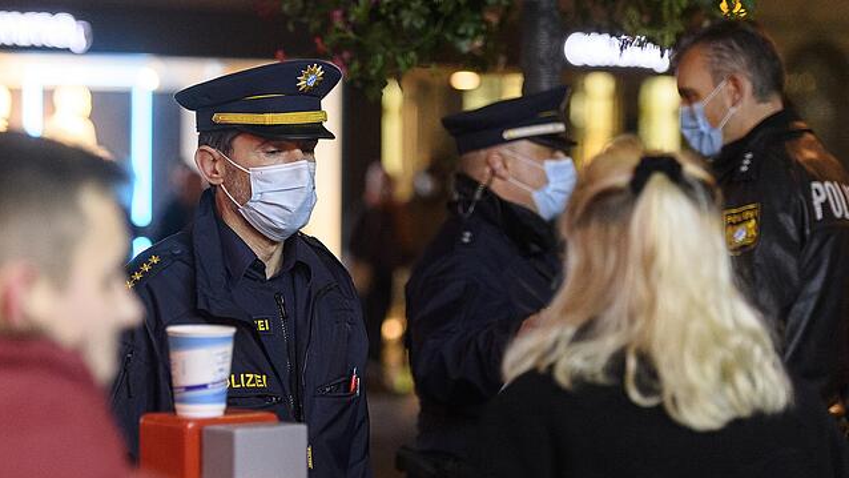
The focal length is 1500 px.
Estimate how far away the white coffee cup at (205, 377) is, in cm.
234.8
